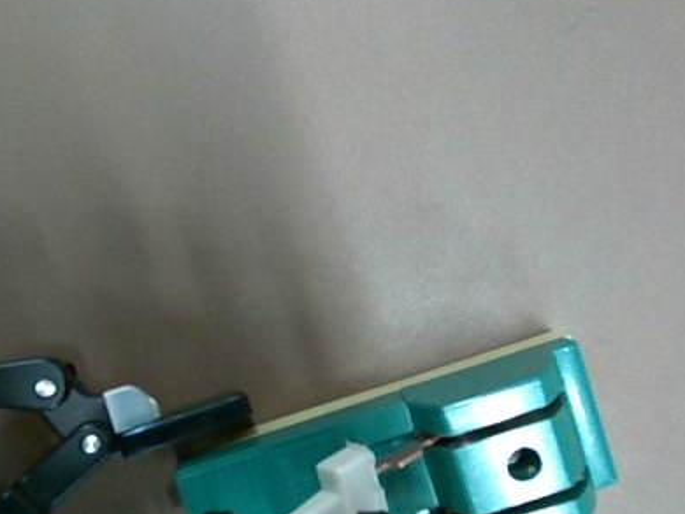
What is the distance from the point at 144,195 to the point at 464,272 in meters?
0.104

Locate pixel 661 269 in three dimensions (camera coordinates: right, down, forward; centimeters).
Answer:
(10.2, 0.4, 21.7)

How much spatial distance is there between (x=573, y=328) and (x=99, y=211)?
6.09 inches

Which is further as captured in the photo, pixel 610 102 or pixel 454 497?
pixel 610 102

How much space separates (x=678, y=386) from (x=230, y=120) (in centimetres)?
16.6

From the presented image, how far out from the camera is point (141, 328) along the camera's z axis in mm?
213

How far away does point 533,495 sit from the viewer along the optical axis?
0.166 meters

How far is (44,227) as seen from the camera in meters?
0.214

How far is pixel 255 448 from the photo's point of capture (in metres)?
0.184

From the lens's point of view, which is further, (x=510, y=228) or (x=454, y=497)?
(x=510, y=228)

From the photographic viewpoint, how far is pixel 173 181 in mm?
216

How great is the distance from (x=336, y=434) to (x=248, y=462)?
25mm

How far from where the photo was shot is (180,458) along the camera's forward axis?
0.689 ft

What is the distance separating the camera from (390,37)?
0.220 metres

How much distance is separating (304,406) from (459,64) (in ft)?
0.389

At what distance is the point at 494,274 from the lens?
0.216 m

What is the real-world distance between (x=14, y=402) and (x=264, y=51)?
0.417 ft

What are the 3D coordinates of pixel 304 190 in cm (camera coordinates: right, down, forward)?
(-1.2, -2.1, 21.6)

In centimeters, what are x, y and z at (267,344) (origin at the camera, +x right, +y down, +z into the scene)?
(-2.4, 2.8, 21.3)

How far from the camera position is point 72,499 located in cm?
20.9
